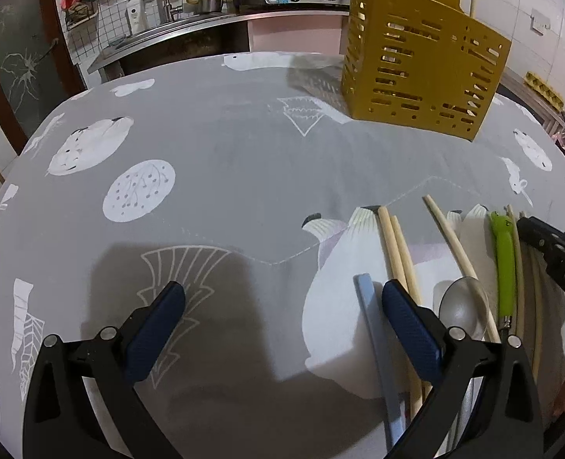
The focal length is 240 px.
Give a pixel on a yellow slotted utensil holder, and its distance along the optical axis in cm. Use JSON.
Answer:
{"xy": [418, 72], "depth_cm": 14.8}

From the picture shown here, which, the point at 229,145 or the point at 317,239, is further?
the point at 229,145

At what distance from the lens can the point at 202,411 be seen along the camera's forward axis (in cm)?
8.2

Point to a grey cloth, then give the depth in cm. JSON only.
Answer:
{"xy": [243, 155], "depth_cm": 16.6}

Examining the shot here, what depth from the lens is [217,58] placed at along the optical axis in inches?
10.76

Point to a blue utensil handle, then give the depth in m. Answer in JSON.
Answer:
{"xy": [375, 342], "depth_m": 0.100}

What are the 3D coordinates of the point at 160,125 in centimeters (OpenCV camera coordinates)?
(-11.6, -9.7, 19.2)

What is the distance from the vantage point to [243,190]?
0.15m

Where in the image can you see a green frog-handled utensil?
(504, 263)

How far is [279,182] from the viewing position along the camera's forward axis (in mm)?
153

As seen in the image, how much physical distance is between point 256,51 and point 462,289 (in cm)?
106.3

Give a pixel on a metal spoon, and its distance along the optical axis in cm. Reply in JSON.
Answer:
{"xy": [463, 311], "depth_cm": 9.8}

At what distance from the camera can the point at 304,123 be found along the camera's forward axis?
18.6cm

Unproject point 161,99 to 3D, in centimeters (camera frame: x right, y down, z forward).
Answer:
(-14.1, -14.8, 22.2)

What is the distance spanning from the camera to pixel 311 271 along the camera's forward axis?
0.398 feet

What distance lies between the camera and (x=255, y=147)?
0.17 meters

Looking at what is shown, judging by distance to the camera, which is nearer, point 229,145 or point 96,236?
point 96,236

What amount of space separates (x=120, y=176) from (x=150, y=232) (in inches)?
2.76

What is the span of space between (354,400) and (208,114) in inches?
9.34

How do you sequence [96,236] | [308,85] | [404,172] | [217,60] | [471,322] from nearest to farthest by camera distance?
[471,322], [96,236], [404,172], [308,85], [217,60]

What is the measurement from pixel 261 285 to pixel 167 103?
0.22 metres

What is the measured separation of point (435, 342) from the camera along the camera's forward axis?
6.3 cm
